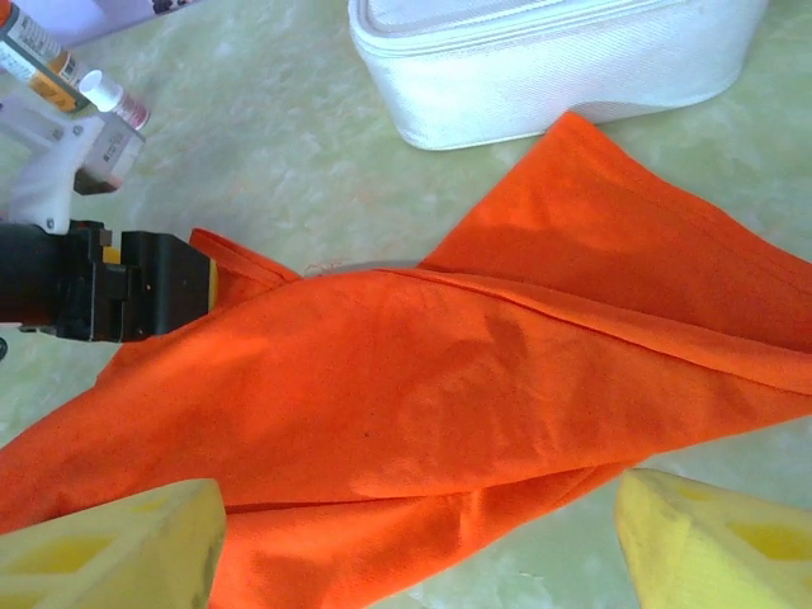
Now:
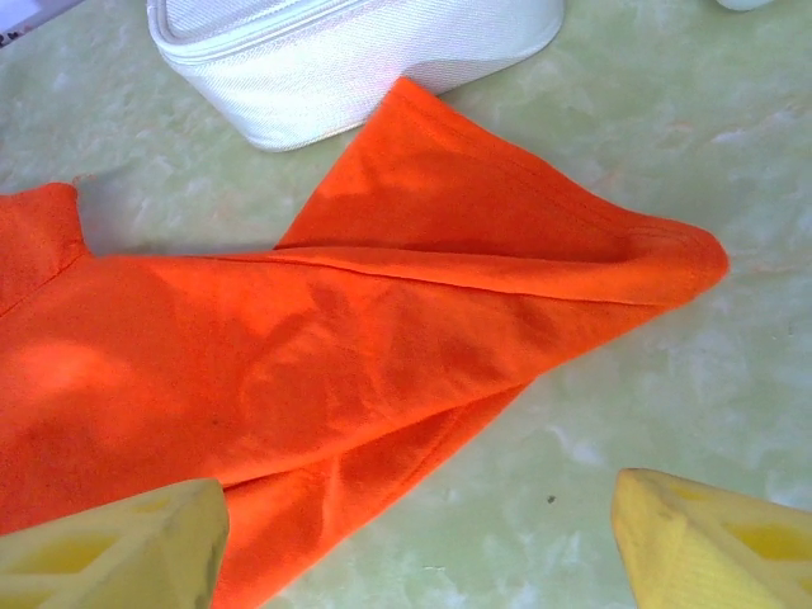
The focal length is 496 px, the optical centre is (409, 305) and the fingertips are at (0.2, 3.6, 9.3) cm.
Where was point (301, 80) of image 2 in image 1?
[477, 89]
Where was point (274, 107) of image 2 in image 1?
[442, 108]
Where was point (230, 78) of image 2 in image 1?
[413, 74]
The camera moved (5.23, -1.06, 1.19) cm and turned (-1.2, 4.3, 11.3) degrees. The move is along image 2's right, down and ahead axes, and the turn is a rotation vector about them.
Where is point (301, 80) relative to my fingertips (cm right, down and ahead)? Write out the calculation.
Same point in image 1: (477, 89)
Lens distortion: small
Without the rotation = (477, 89) rotated by (1.2, -4.3, -11.3) degrees = (395, 72)
Shift in x = 395 - 301 = 94 px
Pixels from centre = 395 - 409 = -14 px
Depth = (focal length × move right - pixels from centre × move ahead) / shift = (496 × 5.23 - (-14) × 1.19) / 94 = (2594.08 - (-16.66)) / 94 = 2610.74 / 94 = 27.8 cm
Right of the camera = (x - centre x) × depth / focal length = (301 - 409) × 27.8 / 496 = -6.1 cm
Down from the camera = (y - centre y) × depth / focal length = (80 - 305) × 27.8 / 496 = -12.6 cm
From the fingertips = (right, down, depth) - fingertips = (-6.1, -12.6, 27.8) - (0.2, 3.6, 9.3) = (-6.3, -16.2, 18.5) cm
Between the fingers? no
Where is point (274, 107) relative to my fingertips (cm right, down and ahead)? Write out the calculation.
Same point in image 1: (442, 108)
Lens distortion: small
Without the rotation = (442, 108) rotated by (1.2, -4.3, -11.3) degrees = (364, 97)
Shift in x = 364 - 274 = 90 px
Pixels from centre = 364 - 409 = -45 px
Depth = (focal length × move right - pixels from centre × move ahead) / shift = (496 × 5.23 - (-45) × 1.19) / 90 = (2594.08 - (-53.55)) / 90 = 2647.63 / 90 = 29.4 cm
Right of the camera = (x - centre x) × depth / focal length = (274 - 409) × 29.4 / 496 = -8.0 cm
Down from the camera = (y - centre y) × depth / focal length = (107 - 305) × 29.4 / 496 = -11.7 cm
From the fingertips = (right, down, depth) - fingertips = (-8.0, -11.7, 29.4) - (0.2, 3.6, 9.3) = (-8.2, -15.3, 20.1) cm
Between the fingers? no
